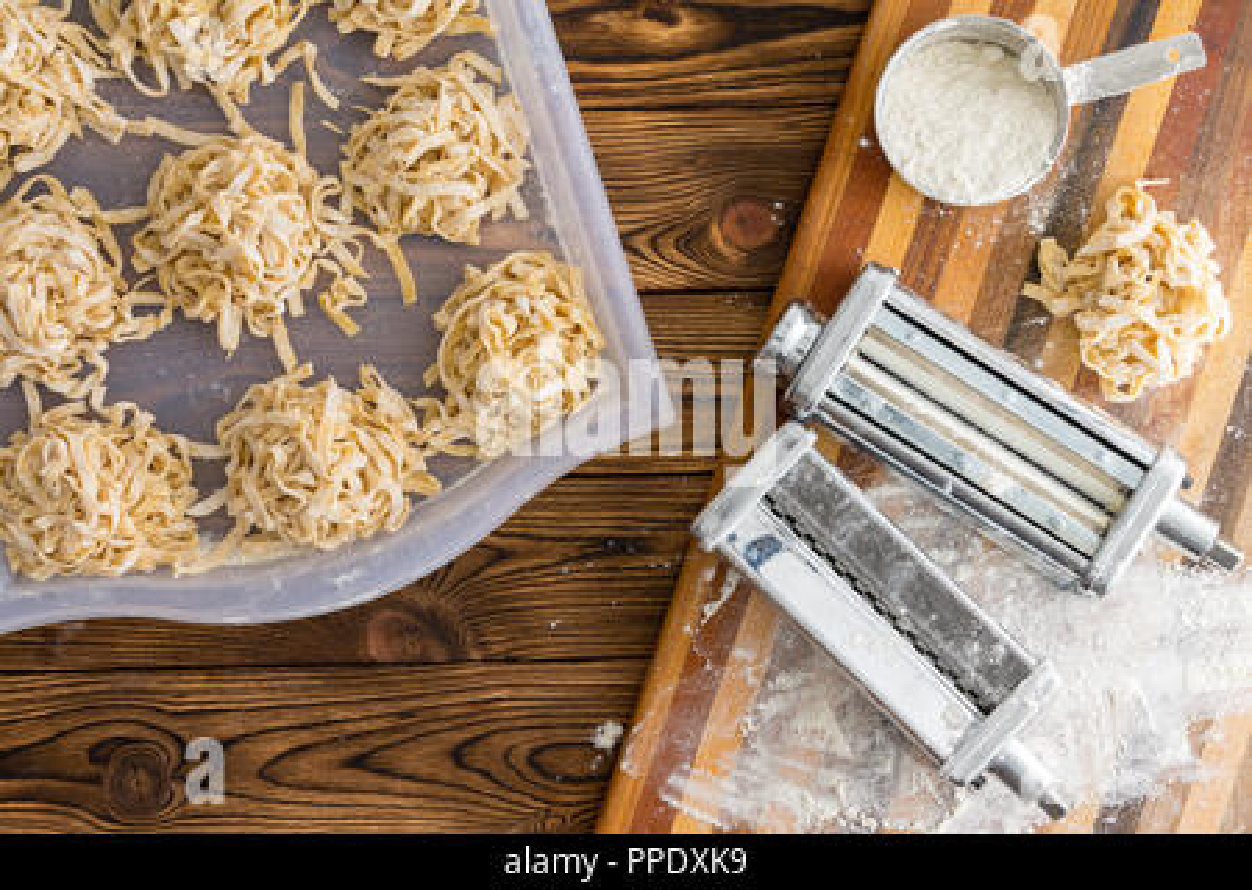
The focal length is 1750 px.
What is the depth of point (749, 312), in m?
0.855
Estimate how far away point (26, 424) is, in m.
0.819
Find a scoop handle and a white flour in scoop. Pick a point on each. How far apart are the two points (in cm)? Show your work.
Scoop handle: at (1133, 68), depth ~ 83.3 cm
White flour in scoop: at (966, 123), depth ~ 81.6 cm
Gap across the image ~ 8.8 cm
Depth gap = 83.3 - 81.6 = 1.7 cm
Total distance = sqrt(gap across the image**2 + depth gap**2) = sqrt(8.8**2 + 1.7**2) = 9.0 cm
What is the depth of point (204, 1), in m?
0.792
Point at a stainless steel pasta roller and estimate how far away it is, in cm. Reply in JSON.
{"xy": [986, 432], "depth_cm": 80.0}
